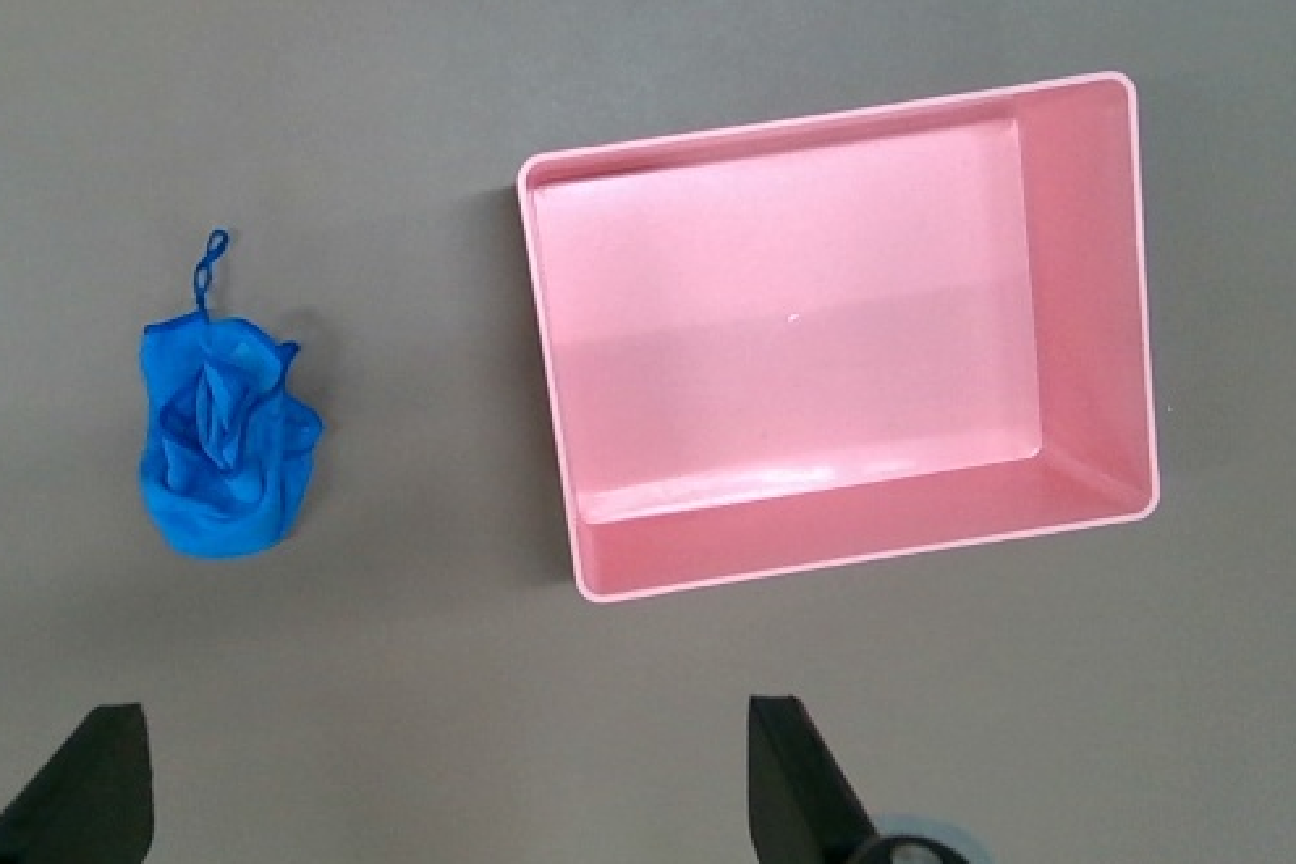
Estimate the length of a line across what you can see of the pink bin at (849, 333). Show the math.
Physical span ≈ 33.3 cm
Edge pixels: (547, 382), (1146, 296)
Apparent span = √((1146 - 547)² + (382 - 296)²) = 605 px
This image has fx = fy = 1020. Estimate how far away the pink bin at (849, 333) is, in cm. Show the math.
Distance = focal length × physical span / apparent span = 1020 × 33.3 / 605 = 56.1 cm
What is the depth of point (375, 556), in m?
0.643
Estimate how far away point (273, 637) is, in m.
0.650
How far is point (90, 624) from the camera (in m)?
0.646
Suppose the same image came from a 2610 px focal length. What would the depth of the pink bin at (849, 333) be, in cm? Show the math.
Distance = focal length × physical span / apparent span = 2610 × 33.3 / 605 = 143.7 cm
